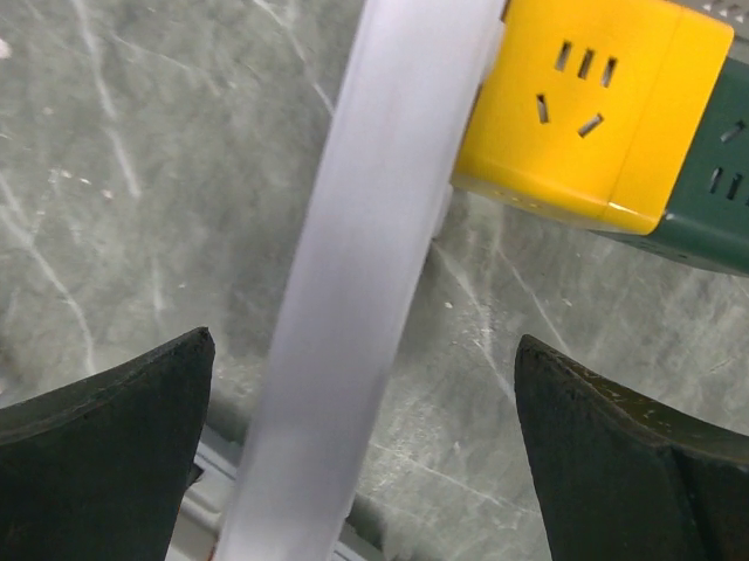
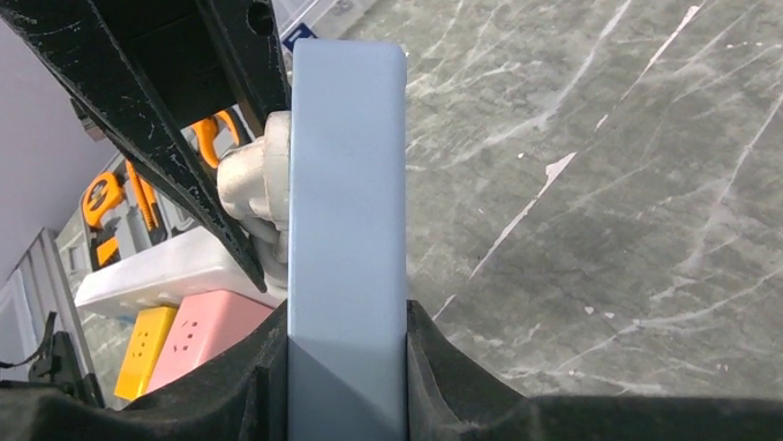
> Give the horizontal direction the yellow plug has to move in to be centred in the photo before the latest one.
Left.
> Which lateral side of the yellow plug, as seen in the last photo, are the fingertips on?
Right.
